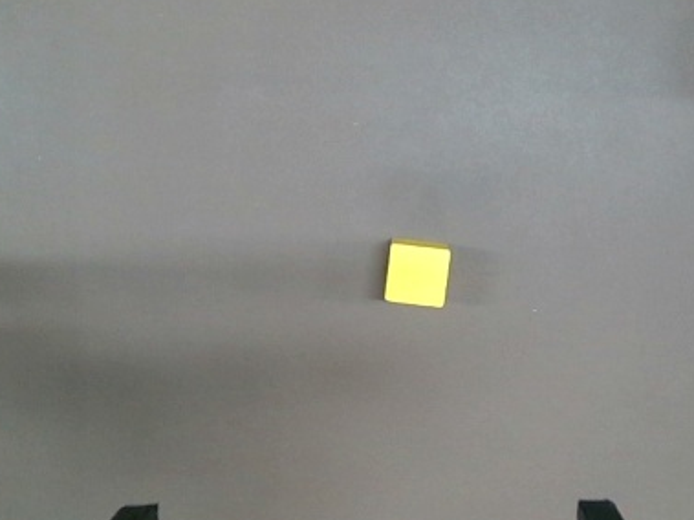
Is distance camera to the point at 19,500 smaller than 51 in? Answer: yep
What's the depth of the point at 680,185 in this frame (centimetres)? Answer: About 59.8 cm from the camera.
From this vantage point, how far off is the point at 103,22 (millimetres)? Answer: Roughly 632 mm from the viewpoint.
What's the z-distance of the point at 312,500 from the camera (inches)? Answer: Depth: 26.7 in.
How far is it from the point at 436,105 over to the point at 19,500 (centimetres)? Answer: That's roughly 54.5 cm.
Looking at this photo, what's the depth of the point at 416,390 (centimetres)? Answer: Somewhere near 65.1 cm.
